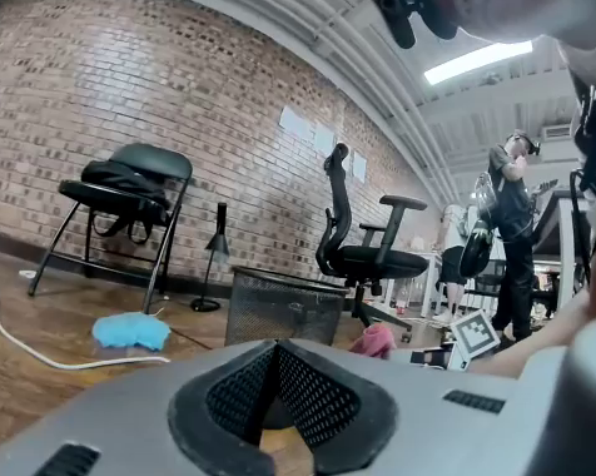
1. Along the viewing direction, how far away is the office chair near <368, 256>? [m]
It's about 0.906 m away.
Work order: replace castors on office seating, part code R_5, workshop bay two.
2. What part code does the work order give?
R_5
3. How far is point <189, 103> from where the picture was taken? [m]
0.978 m.
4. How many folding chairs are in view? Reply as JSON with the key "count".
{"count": 1}
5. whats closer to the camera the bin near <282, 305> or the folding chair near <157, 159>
The bin is closest.
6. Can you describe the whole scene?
A low, wide-angle view shows an indoor room with a wooden floor, a long wall and a white ceiling with exposed pipes. Seats, a mesh container and some crumpled items are in the middle and on the left, while people stand near tables on the right. Part of a gripper fills the bottom of the picture.
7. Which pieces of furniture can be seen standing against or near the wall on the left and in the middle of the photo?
A folding chair, a floor-standing lamp and an office chair
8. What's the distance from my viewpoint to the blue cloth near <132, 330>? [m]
Somewhere near 0.357 m.
